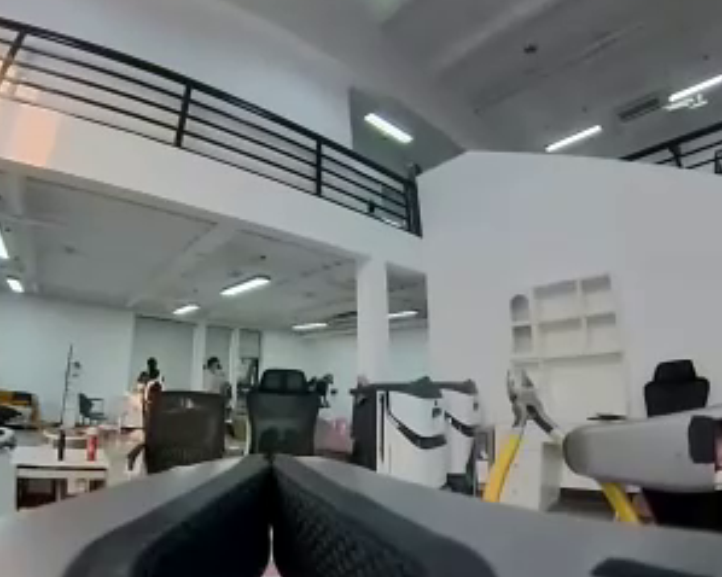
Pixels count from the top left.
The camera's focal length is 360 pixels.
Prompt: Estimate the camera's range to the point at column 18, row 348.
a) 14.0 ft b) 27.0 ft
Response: a

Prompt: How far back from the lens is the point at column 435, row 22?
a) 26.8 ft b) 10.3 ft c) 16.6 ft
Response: c

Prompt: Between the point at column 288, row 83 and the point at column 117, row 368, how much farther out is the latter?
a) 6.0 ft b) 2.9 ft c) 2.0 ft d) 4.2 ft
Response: d

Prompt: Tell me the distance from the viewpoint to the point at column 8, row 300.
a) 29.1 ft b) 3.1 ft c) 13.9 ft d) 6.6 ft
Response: c

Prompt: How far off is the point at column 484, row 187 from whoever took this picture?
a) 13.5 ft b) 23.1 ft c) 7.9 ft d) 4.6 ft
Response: a

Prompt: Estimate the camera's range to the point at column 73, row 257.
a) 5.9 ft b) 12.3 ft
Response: b

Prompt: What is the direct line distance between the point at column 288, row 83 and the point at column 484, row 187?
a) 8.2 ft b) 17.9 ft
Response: a

